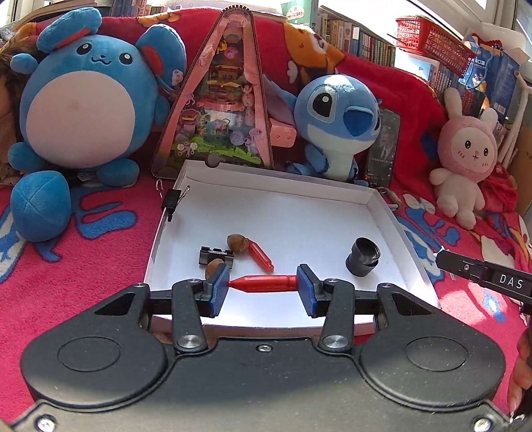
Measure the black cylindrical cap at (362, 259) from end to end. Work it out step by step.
Physical size: about 4.5 cm
Edge pixels: (355, 276), (371, 240)
Apparent size = sqrt((371 - 355)^2 + (276 - 240)^2) = 39 px
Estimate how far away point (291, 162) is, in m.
0.38
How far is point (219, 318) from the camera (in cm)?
19.8
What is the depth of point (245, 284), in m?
0.14
